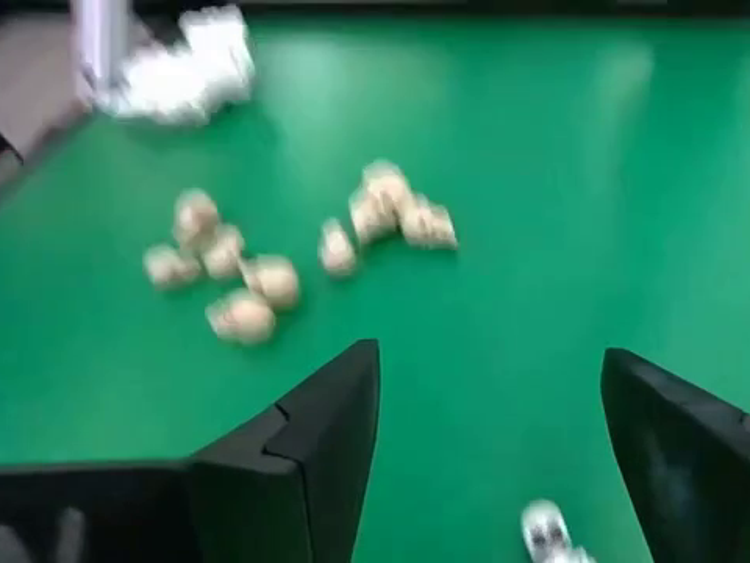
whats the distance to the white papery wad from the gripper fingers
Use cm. ~27 cm
